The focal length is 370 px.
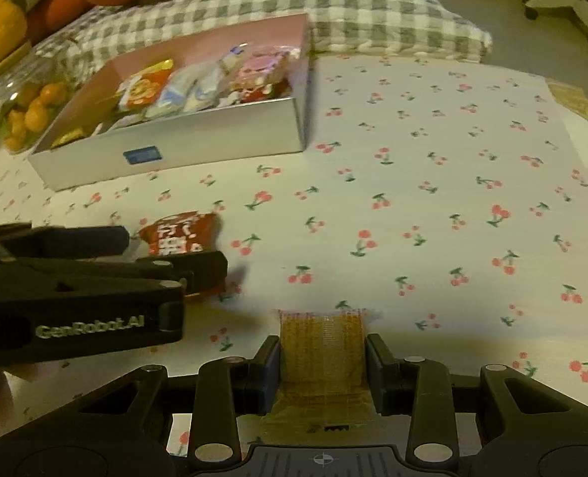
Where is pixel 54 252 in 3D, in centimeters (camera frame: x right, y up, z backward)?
(-13.5, -0.6, -18.0)

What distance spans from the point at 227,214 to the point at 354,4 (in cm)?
28.1

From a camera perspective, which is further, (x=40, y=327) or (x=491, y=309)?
(x=491, y=309)

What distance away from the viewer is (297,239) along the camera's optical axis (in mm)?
217

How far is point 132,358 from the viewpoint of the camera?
0.184 metres

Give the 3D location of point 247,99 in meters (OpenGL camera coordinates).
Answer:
(-0.036, 0.103, -0.264)

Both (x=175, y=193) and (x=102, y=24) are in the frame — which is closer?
(x=175, y=193)

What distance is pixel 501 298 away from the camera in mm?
170

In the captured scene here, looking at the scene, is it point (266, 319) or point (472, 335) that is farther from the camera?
point (266, 319)

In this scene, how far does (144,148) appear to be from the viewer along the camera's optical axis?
0.264 metres

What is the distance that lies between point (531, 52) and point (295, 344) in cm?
142.6

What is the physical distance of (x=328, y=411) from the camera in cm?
11.7

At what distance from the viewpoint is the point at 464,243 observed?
195 mm

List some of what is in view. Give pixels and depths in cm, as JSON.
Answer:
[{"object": "brown-orange snack packet", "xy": [324, 349], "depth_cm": 12.2}]

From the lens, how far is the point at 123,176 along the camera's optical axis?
0.290 m

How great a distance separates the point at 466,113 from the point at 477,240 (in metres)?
0.134

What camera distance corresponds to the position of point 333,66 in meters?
0.346

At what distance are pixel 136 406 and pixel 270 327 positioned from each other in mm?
118
